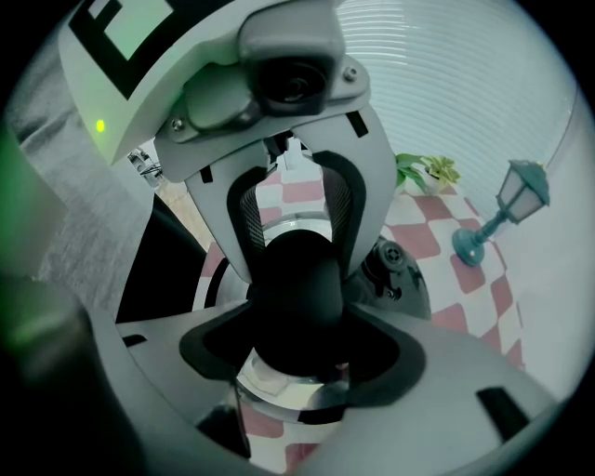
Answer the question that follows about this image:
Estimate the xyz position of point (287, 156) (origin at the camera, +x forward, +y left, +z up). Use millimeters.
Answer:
(821, 75, 498)

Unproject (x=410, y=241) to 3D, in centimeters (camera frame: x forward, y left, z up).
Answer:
(18.5, -17.2, -1.0)

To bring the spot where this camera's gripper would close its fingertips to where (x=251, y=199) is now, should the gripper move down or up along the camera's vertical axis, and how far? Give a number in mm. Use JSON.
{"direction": "up", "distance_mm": 76}

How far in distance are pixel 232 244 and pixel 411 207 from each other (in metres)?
0.292

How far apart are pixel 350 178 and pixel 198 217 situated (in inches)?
73.18

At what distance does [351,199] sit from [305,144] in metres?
0.036

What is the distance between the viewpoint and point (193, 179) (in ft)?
0.194

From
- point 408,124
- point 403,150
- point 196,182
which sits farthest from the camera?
point 403,150

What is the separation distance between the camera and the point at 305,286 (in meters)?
0.101

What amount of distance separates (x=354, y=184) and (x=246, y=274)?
92mm

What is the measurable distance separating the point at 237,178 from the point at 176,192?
112.30 inches

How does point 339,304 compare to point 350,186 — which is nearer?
point 350,186

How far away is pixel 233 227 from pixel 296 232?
59 millimetres

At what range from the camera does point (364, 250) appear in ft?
0.286

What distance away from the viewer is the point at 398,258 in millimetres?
113

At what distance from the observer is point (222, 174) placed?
0.059 metres

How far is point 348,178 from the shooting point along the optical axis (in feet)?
0.210

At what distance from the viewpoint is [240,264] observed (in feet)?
0.303

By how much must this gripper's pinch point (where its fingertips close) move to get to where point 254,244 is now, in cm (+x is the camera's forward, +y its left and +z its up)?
(-1.0, 2.5, 4.6)

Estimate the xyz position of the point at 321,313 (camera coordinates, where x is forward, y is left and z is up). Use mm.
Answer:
(90, -15, -55)

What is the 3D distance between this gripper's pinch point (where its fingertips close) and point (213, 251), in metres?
0.176

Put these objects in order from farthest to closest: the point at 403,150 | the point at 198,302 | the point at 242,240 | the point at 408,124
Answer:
the point at 403,150, the point at 408,124, the point at 198,302, the point at 242,240

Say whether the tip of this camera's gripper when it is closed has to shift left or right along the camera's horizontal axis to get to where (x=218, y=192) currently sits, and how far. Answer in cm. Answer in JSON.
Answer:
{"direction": "left", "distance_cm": 3.5}

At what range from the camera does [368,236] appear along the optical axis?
3.18 inches

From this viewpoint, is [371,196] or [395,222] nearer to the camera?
[371,196]

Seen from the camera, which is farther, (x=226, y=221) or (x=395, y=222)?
(x=395, y=222)

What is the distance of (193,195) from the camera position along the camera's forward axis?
0.209 feet
